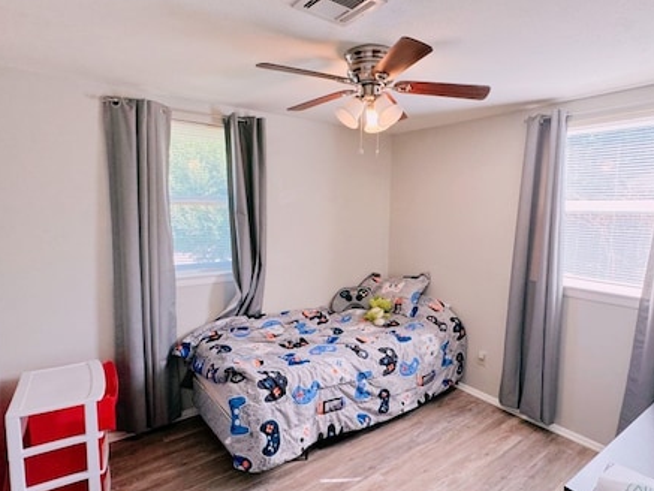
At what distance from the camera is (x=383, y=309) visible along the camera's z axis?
11.3 feet

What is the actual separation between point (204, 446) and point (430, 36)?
2736mm

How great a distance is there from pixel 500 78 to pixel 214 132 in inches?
80.4

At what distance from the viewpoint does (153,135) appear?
2661mm

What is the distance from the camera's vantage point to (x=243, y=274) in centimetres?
311

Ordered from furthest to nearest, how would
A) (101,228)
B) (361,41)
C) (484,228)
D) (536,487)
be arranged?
(484,228) > (101,228) > (536,487) > (361,41)

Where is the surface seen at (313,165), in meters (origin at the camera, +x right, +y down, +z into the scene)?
(-0.11, -0.71, 3.55)

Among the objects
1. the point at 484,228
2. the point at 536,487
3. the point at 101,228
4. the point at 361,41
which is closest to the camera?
the point at 361,41

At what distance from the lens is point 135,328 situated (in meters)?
2.63

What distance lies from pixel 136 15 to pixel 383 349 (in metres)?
2.31

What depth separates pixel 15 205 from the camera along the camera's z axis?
2.40 metres

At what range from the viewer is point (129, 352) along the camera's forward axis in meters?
2.64

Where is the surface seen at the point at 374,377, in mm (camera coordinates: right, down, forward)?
(335, 905, 2660)

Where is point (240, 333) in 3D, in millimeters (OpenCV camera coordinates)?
(-613, 632, 2875)

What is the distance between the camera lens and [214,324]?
3013mm

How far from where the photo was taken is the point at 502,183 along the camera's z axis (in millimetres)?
3032

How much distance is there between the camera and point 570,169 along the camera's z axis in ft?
8.81

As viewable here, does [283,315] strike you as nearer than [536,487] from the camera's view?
No

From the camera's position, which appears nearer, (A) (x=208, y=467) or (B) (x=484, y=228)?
(A) (x=208, y=467)

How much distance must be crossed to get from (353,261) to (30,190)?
253 cm

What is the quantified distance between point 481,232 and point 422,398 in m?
1.42

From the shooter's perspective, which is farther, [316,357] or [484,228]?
[484,228]

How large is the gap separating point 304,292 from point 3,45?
8.20ft
